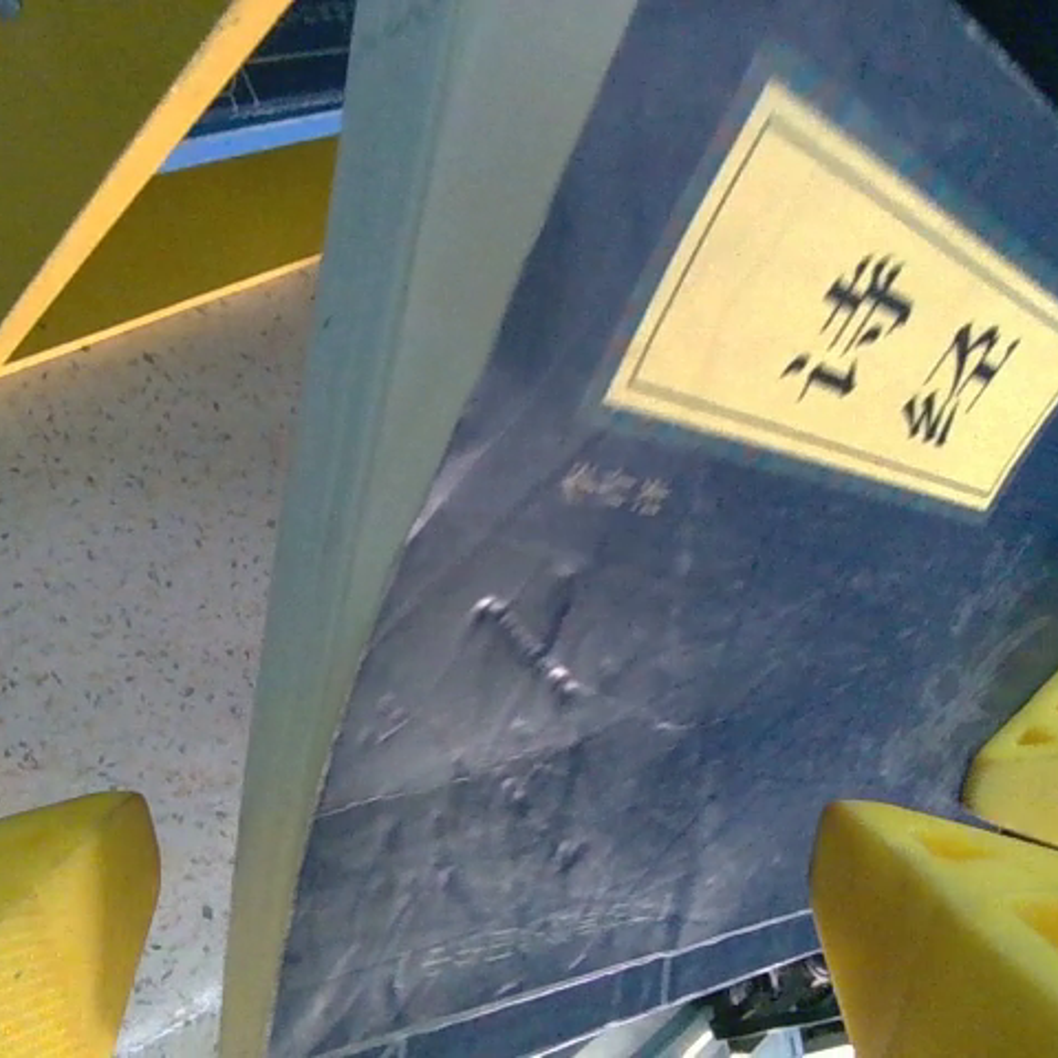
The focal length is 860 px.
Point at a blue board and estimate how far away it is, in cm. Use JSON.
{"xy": [657, 640], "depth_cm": 10.0}
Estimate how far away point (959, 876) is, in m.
0.070
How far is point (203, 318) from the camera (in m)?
0.326
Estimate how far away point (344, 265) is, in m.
0.064
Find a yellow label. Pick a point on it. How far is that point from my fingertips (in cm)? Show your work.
Where the fingertips would meet: pixel (481, 843), depth ≈ 9.3 cm
Yellow label: pixel (829, 325), depth ≈ 9.0 cm
Forward = object depth − fingertip depth = 9.0 − 9.3 = -0.3 cm
Right of the fingertips ≈ 3.7 cm
Down from the fingertips ≈ -5.6 cm
Distance = √(forward² + right² + down²) = √((-0.3)² + 3.7² + (-5.6)²) = 6.7 cm
